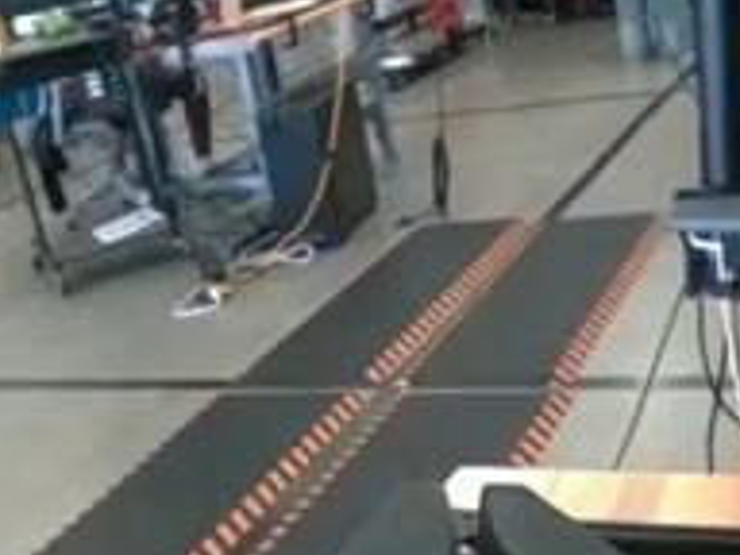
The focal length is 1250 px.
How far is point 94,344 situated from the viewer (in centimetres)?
439.2

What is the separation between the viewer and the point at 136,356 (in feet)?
13.87

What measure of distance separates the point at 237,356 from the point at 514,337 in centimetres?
91.2

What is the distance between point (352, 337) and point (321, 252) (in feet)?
3.42

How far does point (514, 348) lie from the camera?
3753 mm

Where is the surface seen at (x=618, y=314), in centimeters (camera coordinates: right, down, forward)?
(76.1, 11.4, 385.8)

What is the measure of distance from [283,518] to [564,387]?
90.5 centimetres

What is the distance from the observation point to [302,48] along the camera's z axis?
5470 mm

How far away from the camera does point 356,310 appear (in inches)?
169.38

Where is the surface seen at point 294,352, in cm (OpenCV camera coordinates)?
(-24.5, 24.4, 402.6)

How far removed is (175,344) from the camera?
4.26 meters

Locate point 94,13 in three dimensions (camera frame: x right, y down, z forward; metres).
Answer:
(-1.133, -1.080, 5.144)

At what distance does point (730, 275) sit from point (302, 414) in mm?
2338

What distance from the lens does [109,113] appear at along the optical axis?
206.48 inches

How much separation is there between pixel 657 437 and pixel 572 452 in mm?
210

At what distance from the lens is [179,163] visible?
18.131ft

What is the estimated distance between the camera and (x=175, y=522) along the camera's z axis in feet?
9.94
